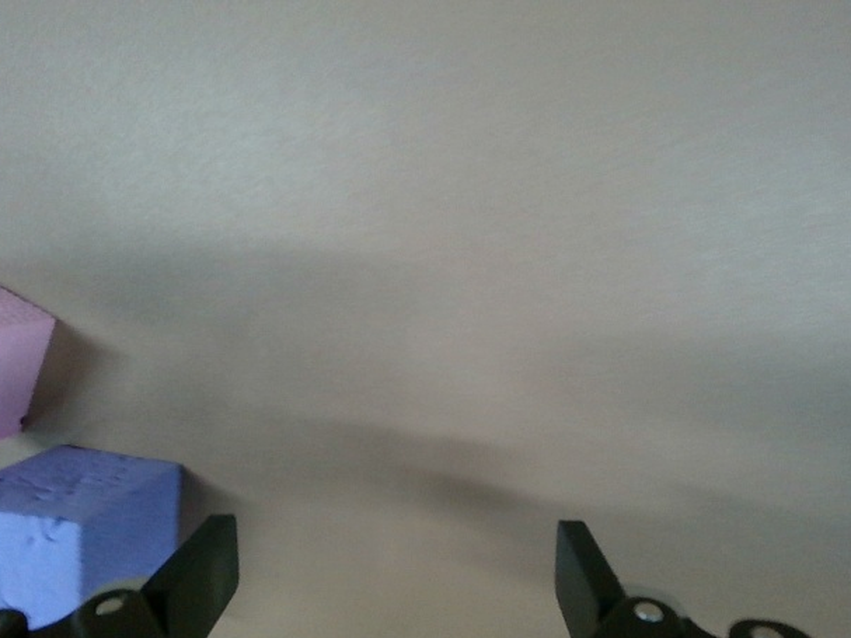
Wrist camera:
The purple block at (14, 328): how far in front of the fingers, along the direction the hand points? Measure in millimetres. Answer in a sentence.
Along where the gripper points, the separation between its tips and the purple block at (14, 328) is 70 mm.
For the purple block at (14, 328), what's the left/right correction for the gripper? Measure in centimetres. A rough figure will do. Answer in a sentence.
The lateral shift required before the jaws line up with the purple block at (14, 328) is 17 cm to the left.
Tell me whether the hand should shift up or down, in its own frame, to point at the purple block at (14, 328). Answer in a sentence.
In the tool frame, the vertical direction toward the purple block at (14, 328) is up.
